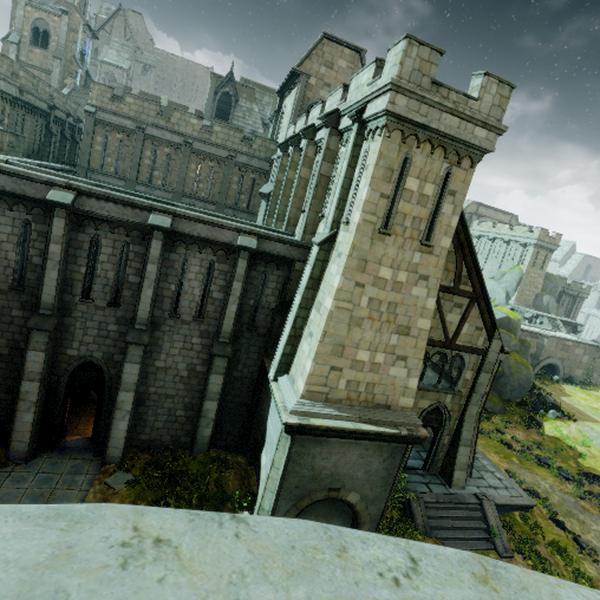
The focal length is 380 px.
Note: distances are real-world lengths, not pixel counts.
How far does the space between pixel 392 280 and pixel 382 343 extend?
7.14 ft

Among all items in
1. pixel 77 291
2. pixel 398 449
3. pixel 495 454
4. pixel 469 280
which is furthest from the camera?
pixel 495 454

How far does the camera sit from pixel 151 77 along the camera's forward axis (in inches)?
2836

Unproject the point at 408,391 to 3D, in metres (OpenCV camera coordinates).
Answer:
(3.90, 3.27, 13.53)

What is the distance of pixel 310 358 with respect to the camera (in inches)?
496

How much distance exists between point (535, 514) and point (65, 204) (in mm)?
24555

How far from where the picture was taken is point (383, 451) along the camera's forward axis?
13.4m

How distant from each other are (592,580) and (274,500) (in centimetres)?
1427

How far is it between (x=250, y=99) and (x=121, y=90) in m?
14.9

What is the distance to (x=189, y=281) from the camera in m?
15.4

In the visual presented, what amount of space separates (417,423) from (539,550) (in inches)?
380

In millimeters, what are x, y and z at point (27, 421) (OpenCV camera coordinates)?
(-9942, 4412, 14357)

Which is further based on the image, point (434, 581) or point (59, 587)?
point (434, 581)

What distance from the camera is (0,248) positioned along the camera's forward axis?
13607 millimetres

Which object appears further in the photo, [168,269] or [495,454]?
[495,454]

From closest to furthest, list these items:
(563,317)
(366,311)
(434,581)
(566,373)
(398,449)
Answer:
(434,581) < (366,311) < (398,449) < (566,373) < (563,317)

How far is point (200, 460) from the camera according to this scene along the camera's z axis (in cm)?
1590

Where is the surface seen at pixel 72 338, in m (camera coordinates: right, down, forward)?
(-8.70, 1.45, 14.90)

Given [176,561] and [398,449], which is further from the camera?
[398,449]

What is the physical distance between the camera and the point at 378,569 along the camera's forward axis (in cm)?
133

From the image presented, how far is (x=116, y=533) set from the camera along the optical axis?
4.02ft

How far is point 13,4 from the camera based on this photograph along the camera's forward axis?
40.8 m

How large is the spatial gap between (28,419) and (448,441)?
17.6 meters
